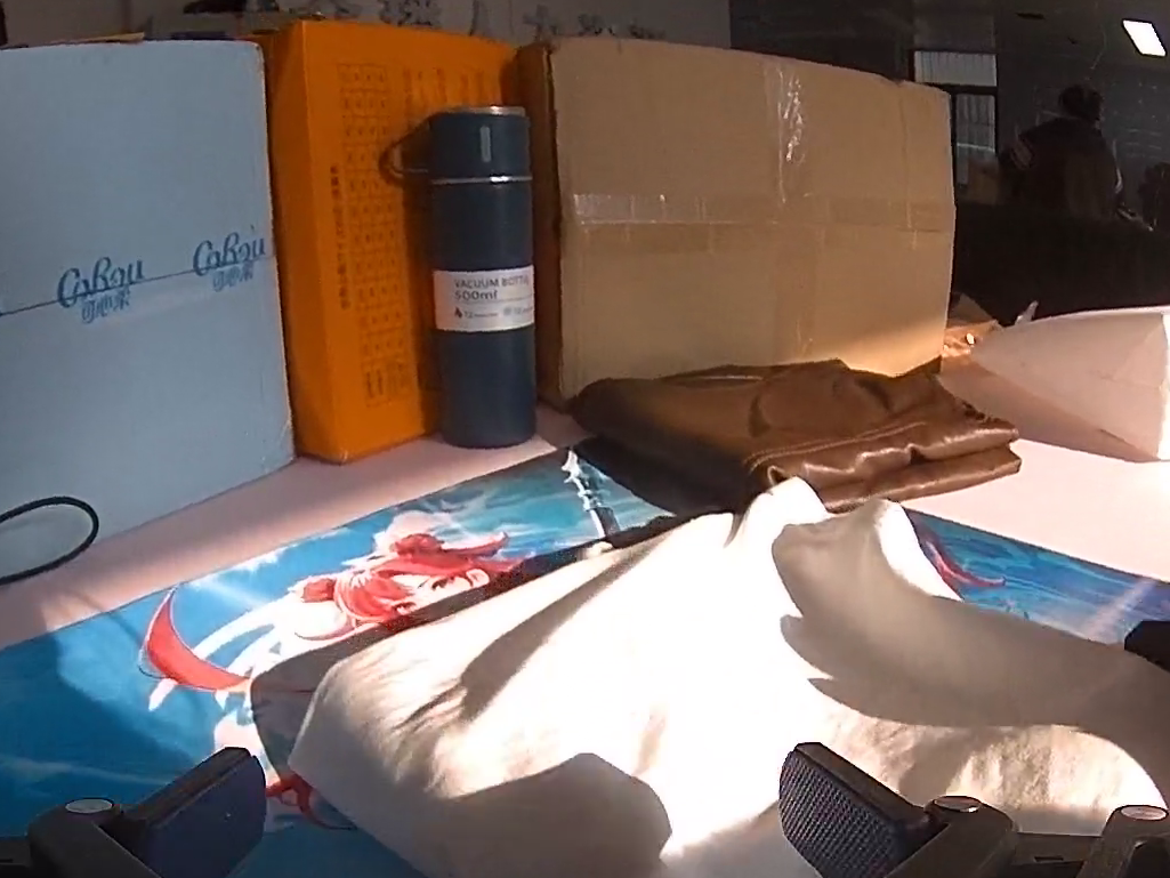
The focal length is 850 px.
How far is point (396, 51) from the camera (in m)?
0.487
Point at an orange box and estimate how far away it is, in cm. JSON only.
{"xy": [352, 232], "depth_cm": 50.1}
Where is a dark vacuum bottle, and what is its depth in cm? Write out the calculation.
Pixel: (483, 278)
Edges: (434, 279), (533, 275)
Size in pixels = sqrt((533 - 434)^2 + (279 - 275)^2) = 99 px
Physical size: about 6.3 cm
Distance = focal length * physical size / size in pixels = 850 * 6.3 / 99 = 54.1 cm
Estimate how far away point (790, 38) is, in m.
5.428
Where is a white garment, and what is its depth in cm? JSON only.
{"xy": [637, 711], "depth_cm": 22.5}
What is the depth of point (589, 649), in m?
0.244
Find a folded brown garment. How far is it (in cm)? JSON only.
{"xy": [808, 432], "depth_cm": 45.3}
